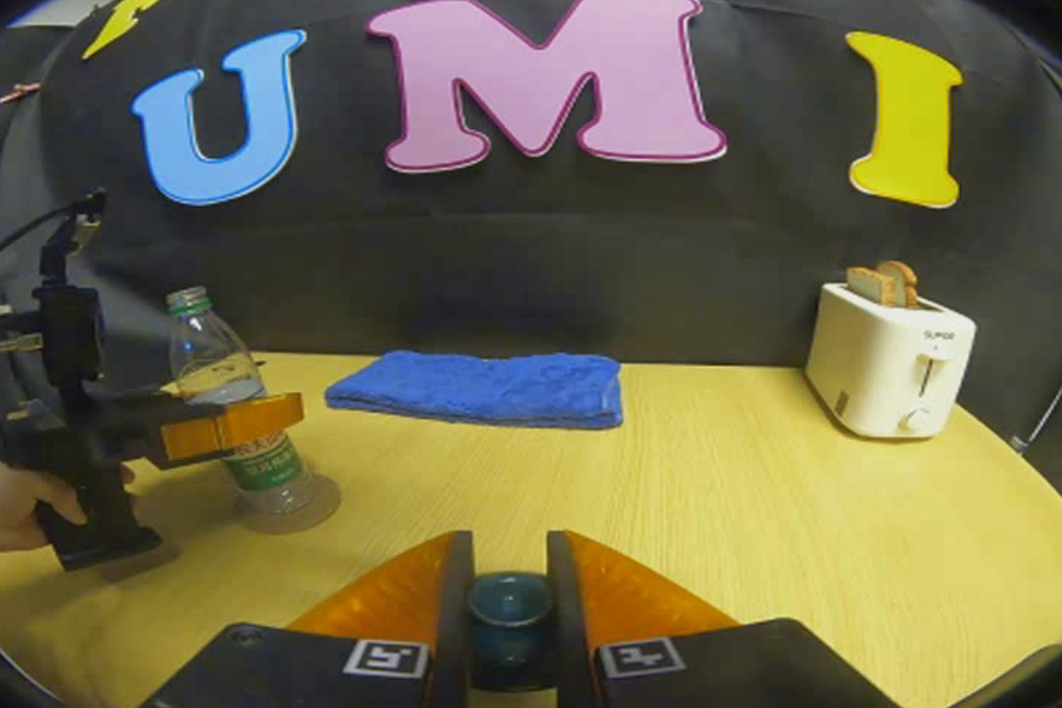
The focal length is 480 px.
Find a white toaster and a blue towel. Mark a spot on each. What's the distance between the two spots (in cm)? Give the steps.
White toaster: at (891, 351), depth ≈ 33.8 cm
Blue towel: at (554, 388), depth ≈ 51.6 cm
Difference across the image ≈ 31.0 cm
Depth difference = 51.6 - 33.8 = 17.8 cm
Straight-line distance = √(difference across the image² + depth difference²) = √(31.0² + 17.8²) = 35.7 cm
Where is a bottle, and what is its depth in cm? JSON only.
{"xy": [211, 362], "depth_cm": 26.0}
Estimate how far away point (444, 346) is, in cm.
65.4
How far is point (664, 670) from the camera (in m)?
0.062
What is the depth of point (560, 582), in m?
0.107
